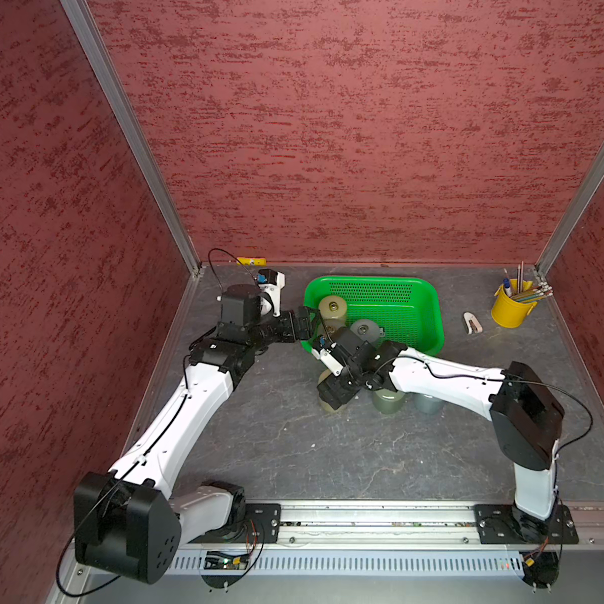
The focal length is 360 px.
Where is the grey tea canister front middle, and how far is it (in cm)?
(371, 330), 95.3 cm
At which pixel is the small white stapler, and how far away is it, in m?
(469, 318), 1.073 m
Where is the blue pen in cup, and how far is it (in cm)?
(507, 284), 103.2 cm
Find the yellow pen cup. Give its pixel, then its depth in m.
(510, 310), 1.026 m
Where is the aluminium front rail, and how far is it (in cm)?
(380, 527), 76.8 cm
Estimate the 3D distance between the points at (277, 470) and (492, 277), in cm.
87.8
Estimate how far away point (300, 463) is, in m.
0.837
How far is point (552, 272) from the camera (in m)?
1.239
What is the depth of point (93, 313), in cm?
78.8
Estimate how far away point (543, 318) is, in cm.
110.4
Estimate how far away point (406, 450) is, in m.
0.855
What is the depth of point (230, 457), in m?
0.842
